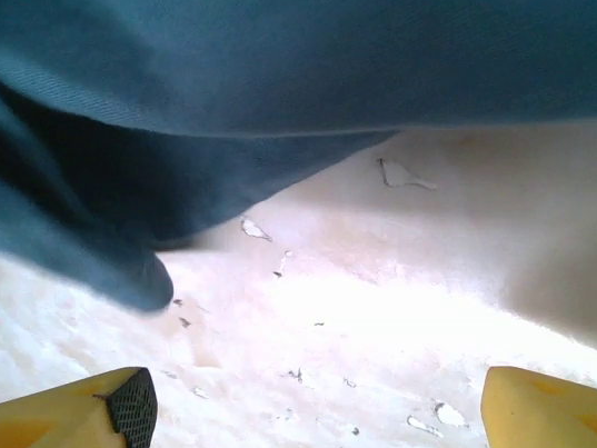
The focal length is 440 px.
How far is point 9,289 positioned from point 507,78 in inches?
9.92

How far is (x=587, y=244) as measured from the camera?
0.311 ft

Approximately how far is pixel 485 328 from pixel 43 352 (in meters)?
0.224

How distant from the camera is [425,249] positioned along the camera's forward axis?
11.5cm

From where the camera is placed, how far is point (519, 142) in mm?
96

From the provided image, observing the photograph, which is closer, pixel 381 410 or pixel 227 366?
pixel 381 410

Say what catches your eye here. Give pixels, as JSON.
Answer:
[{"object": "blue cloth", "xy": [294, 41]}]

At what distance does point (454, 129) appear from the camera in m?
0.103

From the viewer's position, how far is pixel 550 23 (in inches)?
3.11

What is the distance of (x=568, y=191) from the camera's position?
0.309ft

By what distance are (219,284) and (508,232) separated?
3.80 inches

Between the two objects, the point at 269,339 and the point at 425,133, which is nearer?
the point at 425,133

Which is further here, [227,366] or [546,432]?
[227,366]

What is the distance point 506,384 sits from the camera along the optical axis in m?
0.081

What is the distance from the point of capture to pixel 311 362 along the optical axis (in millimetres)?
145

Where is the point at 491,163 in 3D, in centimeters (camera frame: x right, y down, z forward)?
(4.5, -1.4, 10.0)

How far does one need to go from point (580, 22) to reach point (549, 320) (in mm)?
67

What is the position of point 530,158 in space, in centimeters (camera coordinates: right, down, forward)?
(5.2, -1.5, 9.6)
